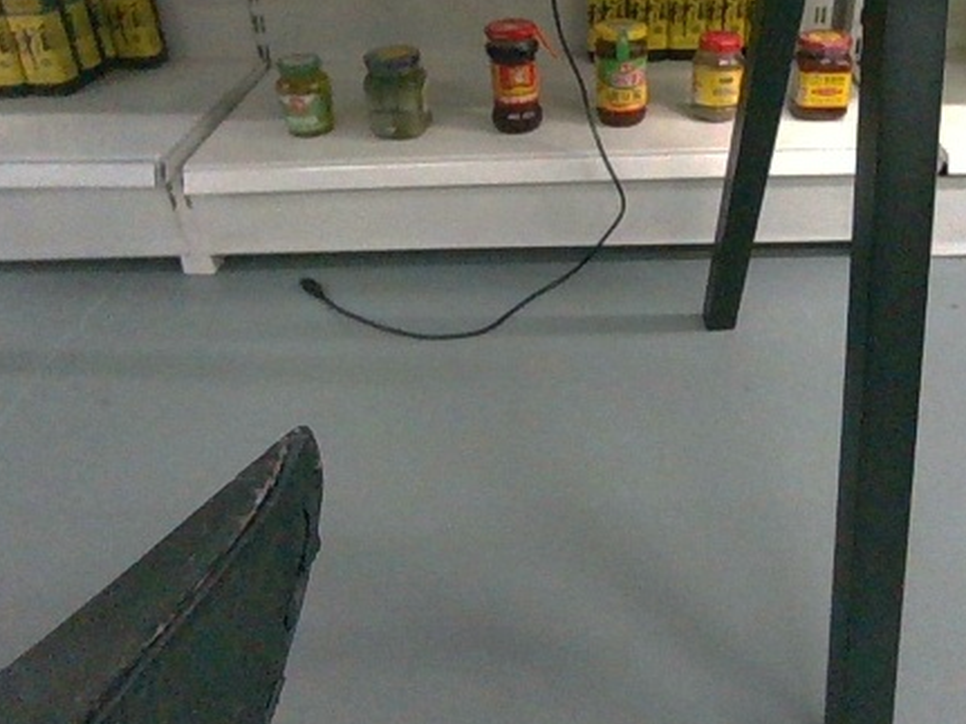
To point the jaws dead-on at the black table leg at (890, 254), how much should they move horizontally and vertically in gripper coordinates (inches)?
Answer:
To center the black table leg at (890, 254) on the tool axis, the gripper moves 5.8 in to the right and 7.5 in down.
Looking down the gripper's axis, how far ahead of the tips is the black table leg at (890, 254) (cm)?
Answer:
Projected onto the approach axis, the distance from the fingertips to the black table leg at (890, 254) comes to 36.4 cm.
